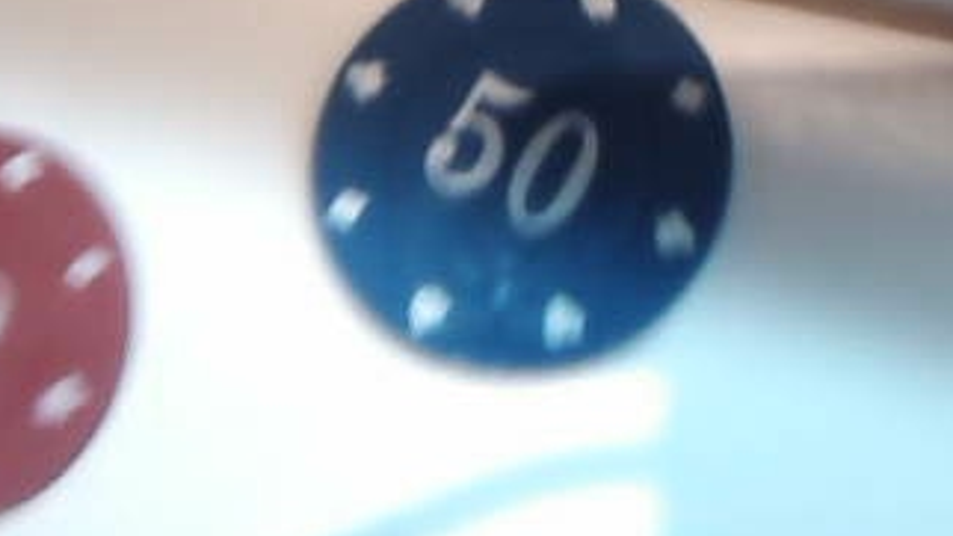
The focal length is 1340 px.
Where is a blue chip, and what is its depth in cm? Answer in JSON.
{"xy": [525, 134], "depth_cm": 11.9}
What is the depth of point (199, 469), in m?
0.12
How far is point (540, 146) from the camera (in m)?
0.12
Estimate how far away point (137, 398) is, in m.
0.12
